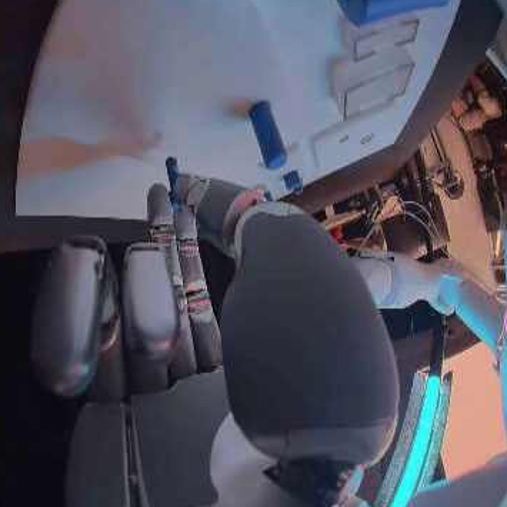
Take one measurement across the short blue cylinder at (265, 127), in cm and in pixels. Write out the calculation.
Real span ≈ 4.5 cm
Opposite edges: (257, 102), (278, 167)
Apparent span = √((278 − 257)² + (167 − 102)²) = 68 px
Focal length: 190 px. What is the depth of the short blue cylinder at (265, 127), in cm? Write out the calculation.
Depth = focal length × real span / apparent span = 190 × 4.5 / 68 = 12.6 cm
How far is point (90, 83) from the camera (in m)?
0.070
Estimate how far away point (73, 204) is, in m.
0.157
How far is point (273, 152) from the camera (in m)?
0.119
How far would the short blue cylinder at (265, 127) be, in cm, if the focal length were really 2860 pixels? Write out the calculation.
Depth = focal length × real span / apparent span = 2860 × 4.5 / 68 = 189.3 cm
